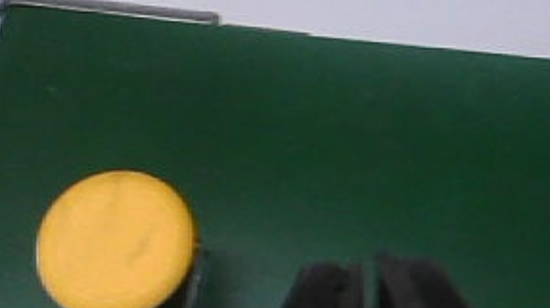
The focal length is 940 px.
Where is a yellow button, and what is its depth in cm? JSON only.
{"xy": [115, 240], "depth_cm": 25.5}
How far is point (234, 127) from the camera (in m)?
0.325
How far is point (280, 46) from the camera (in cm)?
33.7
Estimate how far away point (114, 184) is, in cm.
26.2
